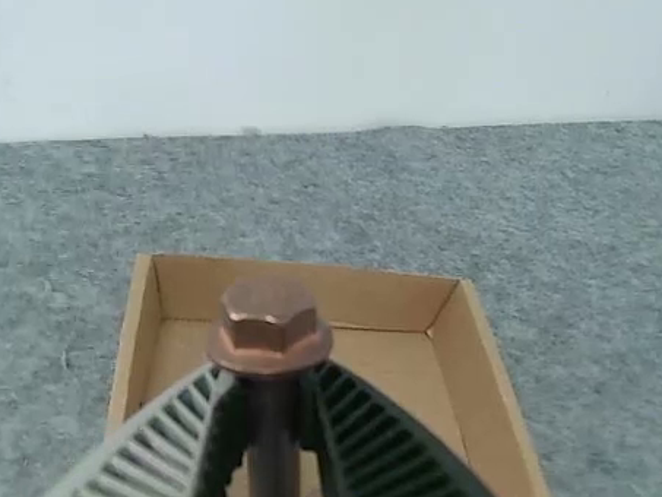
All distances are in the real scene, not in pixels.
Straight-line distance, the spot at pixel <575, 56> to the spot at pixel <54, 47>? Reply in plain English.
Estimated: 403 mm.
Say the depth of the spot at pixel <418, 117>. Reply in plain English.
Looks like 543 mm.
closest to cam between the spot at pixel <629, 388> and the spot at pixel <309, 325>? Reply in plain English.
The spot at pixel <309, 325>, it seems.
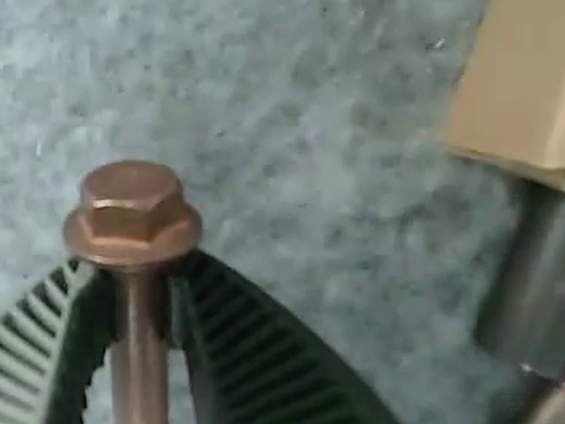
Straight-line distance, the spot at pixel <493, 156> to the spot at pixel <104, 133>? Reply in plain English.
Estimated: 78 mm.
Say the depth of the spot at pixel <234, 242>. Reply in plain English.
Looks like 156 mm.
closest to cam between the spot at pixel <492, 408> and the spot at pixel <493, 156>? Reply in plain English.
The spot at pixel <493, 156>, it seems.
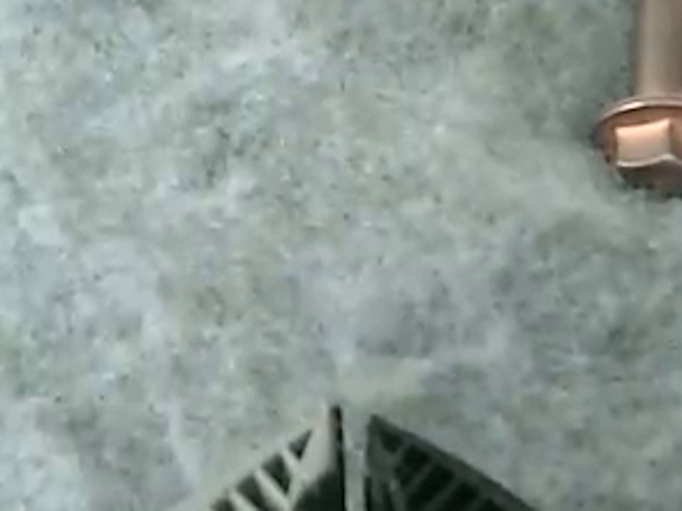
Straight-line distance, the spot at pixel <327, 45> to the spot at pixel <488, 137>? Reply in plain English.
Estimated: 32 mm.
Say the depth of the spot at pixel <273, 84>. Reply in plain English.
Looks like 178 mm.
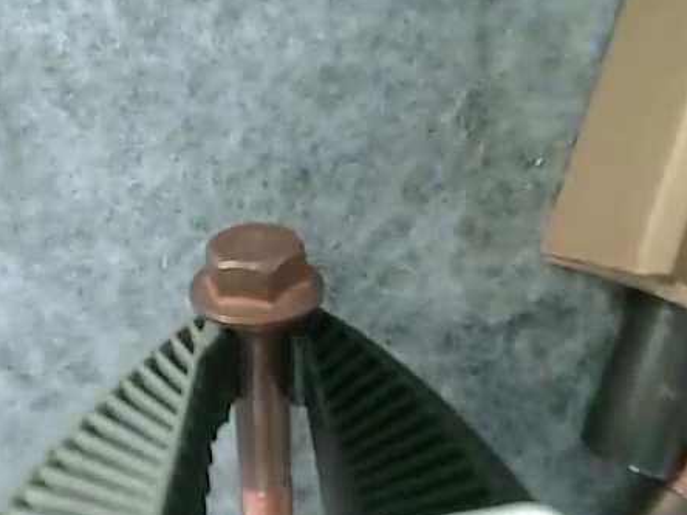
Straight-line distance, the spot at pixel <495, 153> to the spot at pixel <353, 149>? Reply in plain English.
Estimated: 32 mm.
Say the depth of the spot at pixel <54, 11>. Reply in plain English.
Looks like 158 mm.
